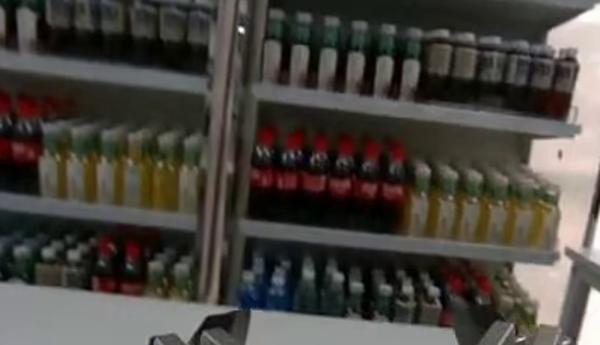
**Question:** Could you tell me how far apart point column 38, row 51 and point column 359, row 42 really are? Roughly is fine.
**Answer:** approx. 81 centimetres

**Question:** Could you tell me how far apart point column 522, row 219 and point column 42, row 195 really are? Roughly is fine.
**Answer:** approx. 127 centimetres

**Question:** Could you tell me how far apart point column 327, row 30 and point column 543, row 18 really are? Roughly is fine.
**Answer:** approx. 67 centimetres

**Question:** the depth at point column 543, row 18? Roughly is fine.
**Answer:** approx. 145 centimetres

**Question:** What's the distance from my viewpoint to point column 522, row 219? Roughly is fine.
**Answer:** approx. 130 centimetres

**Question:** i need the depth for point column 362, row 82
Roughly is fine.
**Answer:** approx. 134 centimetres

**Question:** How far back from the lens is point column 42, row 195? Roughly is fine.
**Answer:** approx. 135 centimetres

